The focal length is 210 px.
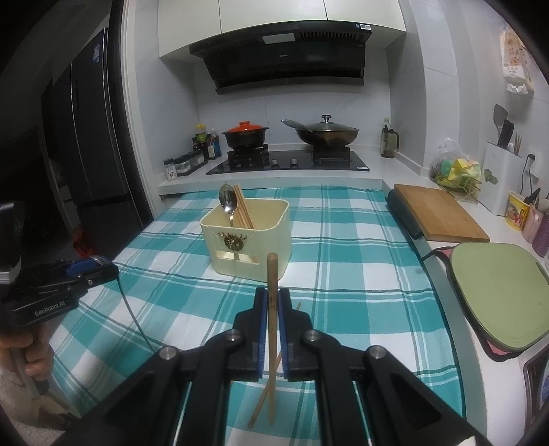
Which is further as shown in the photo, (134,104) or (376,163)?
(376,163)

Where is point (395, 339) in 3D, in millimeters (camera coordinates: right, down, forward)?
(201, 165, 267)

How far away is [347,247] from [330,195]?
0.309 meters

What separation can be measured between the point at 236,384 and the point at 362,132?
136.9 cm

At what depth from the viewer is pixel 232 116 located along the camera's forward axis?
3.965ft

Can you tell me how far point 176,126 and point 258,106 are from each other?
1.704 ft

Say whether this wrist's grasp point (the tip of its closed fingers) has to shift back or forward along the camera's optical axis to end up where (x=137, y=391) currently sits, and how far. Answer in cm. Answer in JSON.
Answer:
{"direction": "back", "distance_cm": 8.9}

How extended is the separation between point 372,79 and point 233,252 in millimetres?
1295

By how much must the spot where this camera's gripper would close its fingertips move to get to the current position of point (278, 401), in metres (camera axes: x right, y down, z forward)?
(0.009, 0.184, 0.091)

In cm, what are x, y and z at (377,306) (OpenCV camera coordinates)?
(19.2, 12.4, 33.2)

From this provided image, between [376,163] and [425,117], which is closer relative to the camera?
[425,117]

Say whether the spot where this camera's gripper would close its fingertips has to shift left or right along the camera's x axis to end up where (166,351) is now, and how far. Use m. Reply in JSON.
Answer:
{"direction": "left", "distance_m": 0.037}

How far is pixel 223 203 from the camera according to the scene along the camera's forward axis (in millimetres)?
463

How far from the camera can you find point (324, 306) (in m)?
0.352

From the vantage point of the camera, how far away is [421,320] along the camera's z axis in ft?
0.926

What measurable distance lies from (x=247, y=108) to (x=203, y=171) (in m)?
0.536

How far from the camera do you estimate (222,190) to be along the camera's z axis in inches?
18.00

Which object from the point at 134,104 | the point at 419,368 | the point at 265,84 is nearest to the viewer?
the point at 419,368

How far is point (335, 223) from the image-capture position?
579mm

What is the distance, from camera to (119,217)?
40.52 inches

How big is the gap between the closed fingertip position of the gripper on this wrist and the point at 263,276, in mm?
285

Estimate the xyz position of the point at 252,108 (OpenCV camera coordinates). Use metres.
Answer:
(-0.116, -0.820, 1.157)

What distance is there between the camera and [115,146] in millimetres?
776

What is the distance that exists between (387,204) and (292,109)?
86.1 centimetres

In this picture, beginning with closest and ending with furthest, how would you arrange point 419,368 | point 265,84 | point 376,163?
point 419,368 → point 376,163 → point 265,84

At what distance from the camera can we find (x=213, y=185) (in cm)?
87.0

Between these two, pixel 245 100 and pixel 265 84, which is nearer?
pixel 265 84
